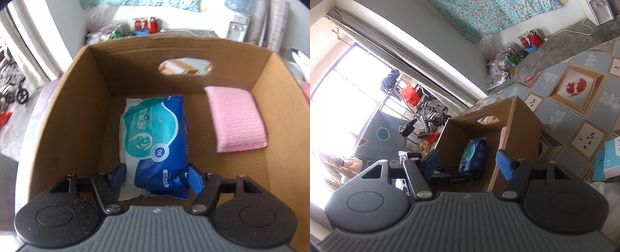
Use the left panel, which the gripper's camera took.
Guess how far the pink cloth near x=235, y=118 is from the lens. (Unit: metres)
0.203 m
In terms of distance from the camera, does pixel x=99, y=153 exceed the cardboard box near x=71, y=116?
Yes
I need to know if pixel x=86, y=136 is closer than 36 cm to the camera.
Yes
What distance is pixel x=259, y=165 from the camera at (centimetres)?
18.1 cm
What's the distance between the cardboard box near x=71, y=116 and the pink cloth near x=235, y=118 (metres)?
0.225 m
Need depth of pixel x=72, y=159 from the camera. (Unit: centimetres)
13.9 cm
